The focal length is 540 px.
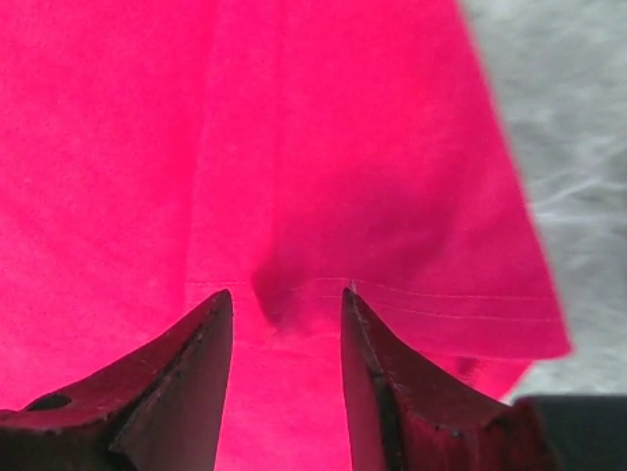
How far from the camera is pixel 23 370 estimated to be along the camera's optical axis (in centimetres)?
19.6

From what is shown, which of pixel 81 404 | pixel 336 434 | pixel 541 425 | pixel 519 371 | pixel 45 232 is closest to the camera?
pixel 541 425

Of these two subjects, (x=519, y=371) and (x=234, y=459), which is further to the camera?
(x=234, y=459)

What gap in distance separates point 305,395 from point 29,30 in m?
0.15

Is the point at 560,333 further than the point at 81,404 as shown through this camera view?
Yes

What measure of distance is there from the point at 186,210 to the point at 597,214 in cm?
12.4

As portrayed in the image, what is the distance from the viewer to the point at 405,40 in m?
0.13

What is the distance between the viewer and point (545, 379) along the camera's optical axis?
0.667 feet

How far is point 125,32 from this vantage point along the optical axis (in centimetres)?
13.2

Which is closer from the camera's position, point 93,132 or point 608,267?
point 93,132

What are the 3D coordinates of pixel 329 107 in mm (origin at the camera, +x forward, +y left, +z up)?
(143, -4, 34)

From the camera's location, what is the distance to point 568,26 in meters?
0.13

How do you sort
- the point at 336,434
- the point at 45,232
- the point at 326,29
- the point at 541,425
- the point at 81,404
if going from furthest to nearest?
the point at 336,434, the point at 45,232, the point at 326,29, the point at 81,404, the point at 541,425

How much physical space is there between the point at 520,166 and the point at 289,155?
6.6cm

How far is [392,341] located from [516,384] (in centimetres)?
12.1

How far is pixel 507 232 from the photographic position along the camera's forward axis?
0.538ft

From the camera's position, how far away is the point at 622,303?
0.18 m

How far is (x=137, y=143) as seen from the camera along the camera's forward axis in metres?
0.15

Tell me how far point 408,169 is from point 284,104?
0.129 ft

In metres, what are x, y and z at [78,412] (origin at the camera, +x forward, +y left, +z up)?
(0.069, 0.031, -0.023)

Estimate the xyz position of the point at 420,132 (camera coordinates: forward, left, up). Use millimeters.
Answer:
(147, -29, 28)

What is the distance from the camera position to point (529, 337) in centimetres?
17.8

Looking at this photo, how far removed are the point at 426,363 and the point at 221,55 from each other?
0.09 meters
